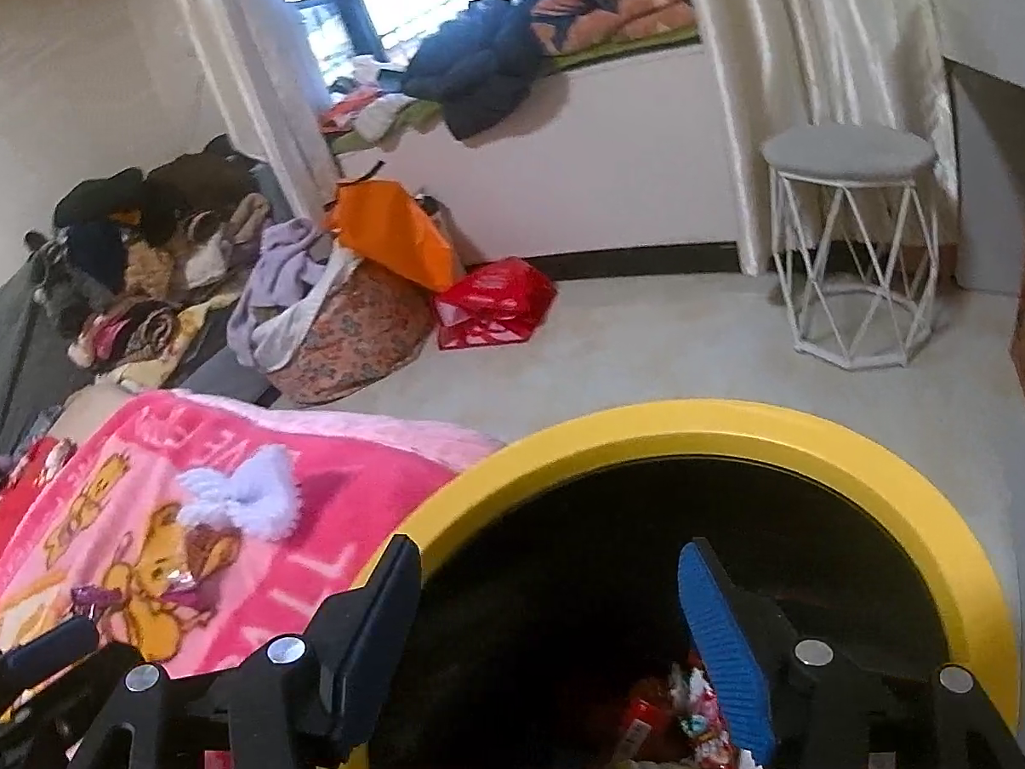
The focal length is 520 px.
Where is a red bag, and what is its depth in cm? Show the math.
Location: (503, 299)
Opposite edges: (434, 307), (554, 296)
Apparent span = √((554 - 434)² + (307 - 296)²) = 121 px
Actual span ≈ 36.2 cm
Distance = focal length · actual span / apparent span = 520 · 36.2 / 121 = 155.6 cm
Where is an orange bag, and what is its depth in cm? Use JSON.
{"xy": [376, 219], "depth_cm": 136.6}
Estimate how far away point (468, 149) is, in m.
1.419
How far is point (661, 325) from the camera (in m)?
1.279
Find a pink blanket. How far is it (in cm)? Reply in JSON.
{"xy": [107, 526], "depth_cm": 38.5}
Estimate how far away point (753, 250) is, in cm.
102.0
